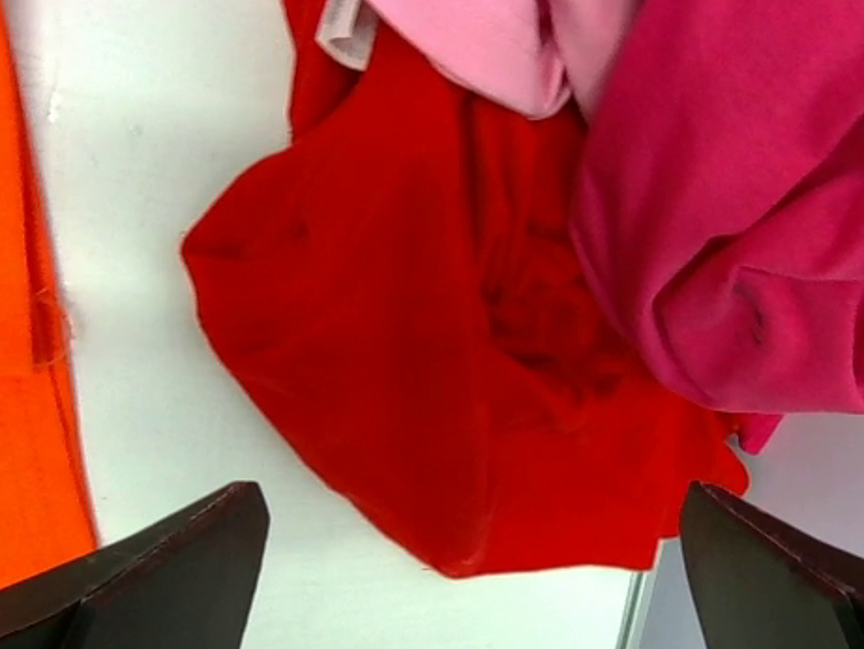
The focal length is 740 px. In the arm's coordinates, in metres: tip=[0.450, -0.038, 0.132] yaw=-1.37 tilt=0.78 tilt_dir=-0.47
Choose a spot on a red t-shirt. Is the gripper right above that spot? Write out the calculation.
Red t-shirt: pixel (437, 344)
Where the gripper would land: (304, 389)
Offset right in the picture ≈ 0.033 m
Offset up in the picture ≈ 0.015 m
Picture right, in the arm's axes = (cos(yaw), sin(yaw)) = (cos(-1.37), sin(-1.37)) = (0.199, -0.980)
Picture up, in the arm's axes = (-sin(yaw), cos(yaw)) = (0.980, 0.199)
Move = offset right × picture right + offset up × picture up = 0.033 × (0.199, -0.980) + 0.015 × (0.980, 0.199) = (0.021, -0.029) m
New position = tip + move = (0.450, -0.038) + (0.021, -0.029) = (0.471, -0.067) m
Length of the move = √(0.021² + (-0.029)²) = 0.036 m
Lined up (within 0.02 m)? 0.036 ≥ 0.02, so no
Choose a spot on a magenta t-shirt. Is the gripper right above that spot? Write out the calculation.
Magenta t-shirt: pixel (812, 175)
Where the gripper would land: (304, 389)
Offset right in the picture ≈ 0.115 m
Offset up in the picture ≈ 0.062 m
Picture right, in the arm's axes = (cos(yaw), sin(yaw)) = (cos(-1.37), sin(-1.37)) = (0.199, -0.980)
Picture up, in the arm's axes = (-sin(yaw), cos(yaw)) = (0.980, 0.199)
Move = offset right × picture right + offset up × picture up = 0.115 × (0.199, -0.980) + 0.062 × (0.980, 0.199) = (0.084, -0.100) m
New position = tip + move = (0.450, -0.038) + (0.084, -0.100) = (0.534, -0.138) m
Length of the move = √(0.084² + (-0.100)²) = 0.131 m
Lined up (within 0.02 m)? 0.131 ≥ 0.02, so no
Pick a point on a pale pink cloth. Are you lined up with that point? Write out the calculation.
Pale pink cloth: pixel (493, 15)
Where the gripper would land: (304, 389)
Offset right in the picture ≈ 0.038 m
Offset up in the picture ≈ 0.100 m
Picture right, in the arm's axes = (cos(yaw), sin(yaw)) = (cos(-1.37), sin(-1.37)) = (0.199, -0.980)
Picture up, in the arm's axes = (-sin(yaw), cos(yaw)) = (0.980, 0.199)
Move = offset right × picture right + offset up × picture up = 0.038 × (0.199, -0.980) + 0.100 × (0.980, 0.199) = (0.106, -0.017) m
New position = tip + move = (0.450, -0.038) + (0.106, -0.017) = (0.556, -0.055) m
Length of the move = √(0.106² + (-0.017)²) = 0.107 m
Lined up (within 0.02 m)? 0.107 ≥ 0.02, so no
